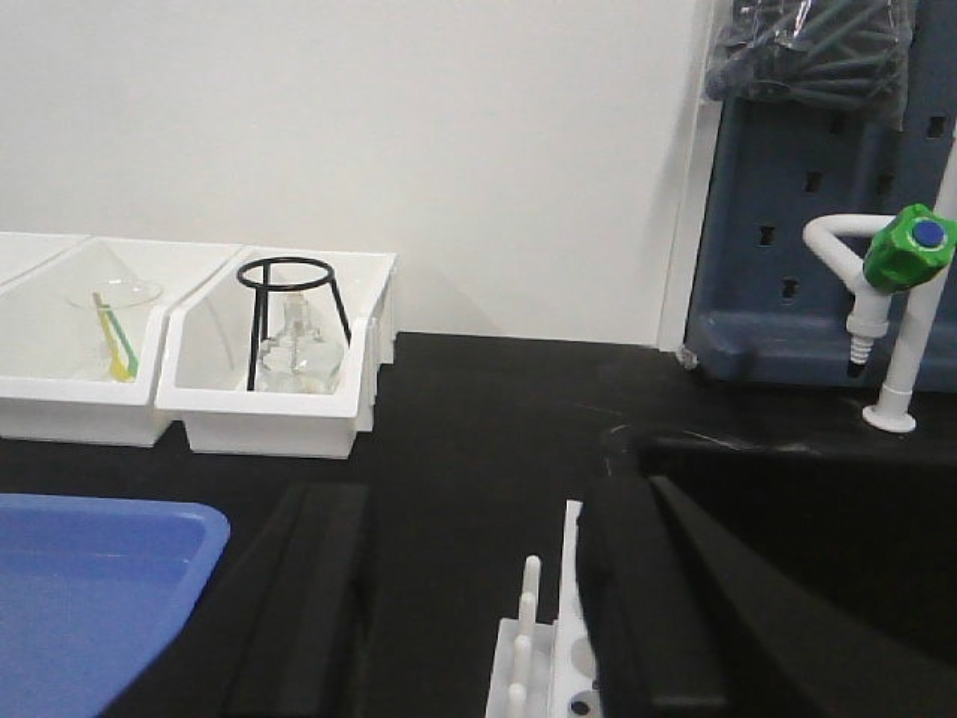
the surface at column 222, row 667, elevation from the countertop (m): 0.279
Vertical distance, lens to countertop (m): 0.340
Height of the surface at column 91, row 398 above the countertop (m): 0.056
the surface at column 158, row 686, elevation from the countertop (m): 0.281
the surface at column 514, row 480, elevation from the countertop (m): 0.000
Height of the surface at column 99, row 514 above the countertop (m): 0.033
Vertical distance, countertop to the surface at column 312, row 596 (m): 0.276
